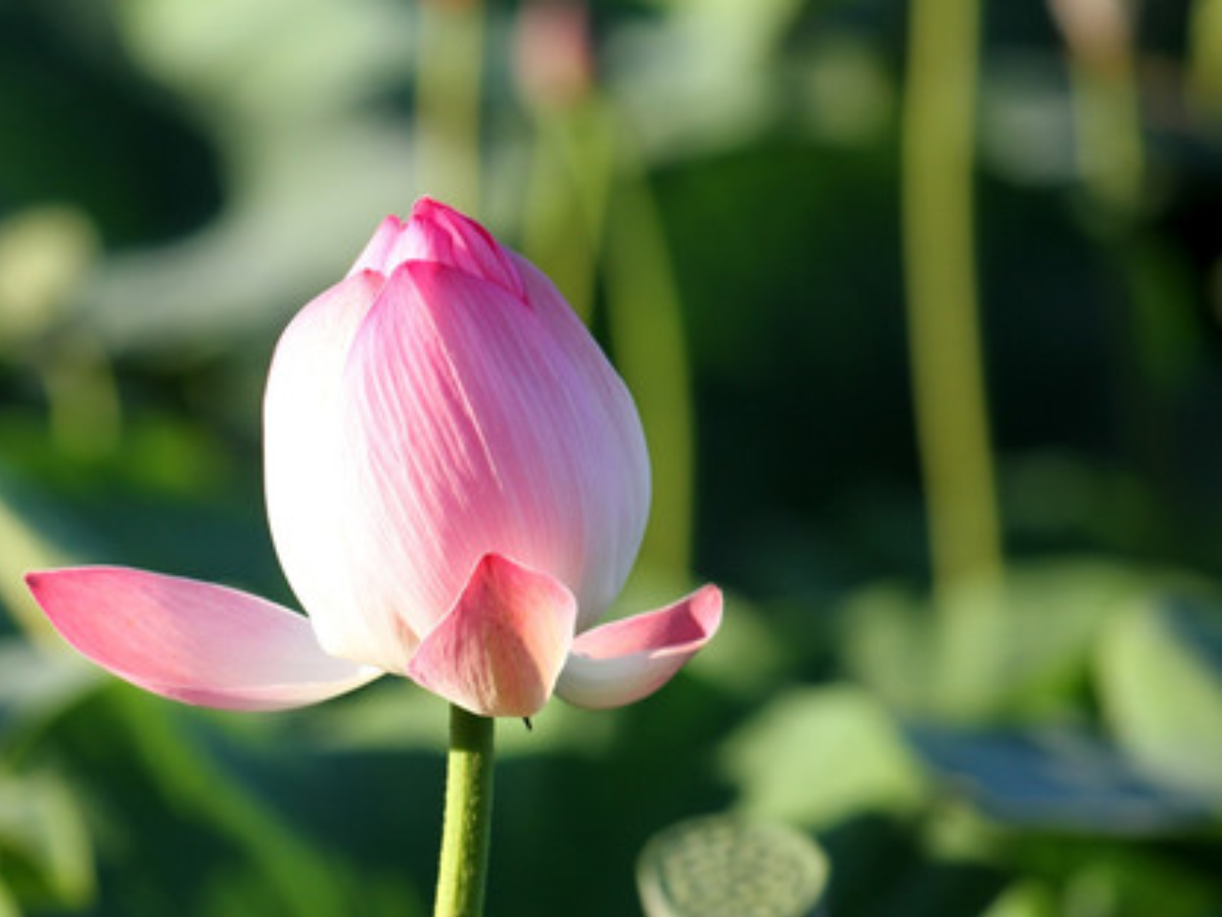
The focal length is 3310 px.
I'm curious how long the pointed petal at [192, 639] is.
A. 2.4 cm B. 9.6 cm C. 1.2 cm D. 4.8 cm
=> B
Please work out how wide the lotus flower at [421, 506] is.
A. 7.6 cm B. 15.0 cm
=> B
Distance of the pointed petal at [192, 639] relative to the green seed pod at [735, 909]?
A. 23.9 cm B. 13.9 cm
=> A
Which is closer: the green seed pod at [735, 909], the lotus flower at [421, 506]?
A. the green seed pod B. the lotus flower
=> B
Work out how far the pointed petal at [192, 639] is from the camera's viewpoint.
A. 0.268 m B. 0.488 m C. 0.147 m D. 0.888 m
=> D
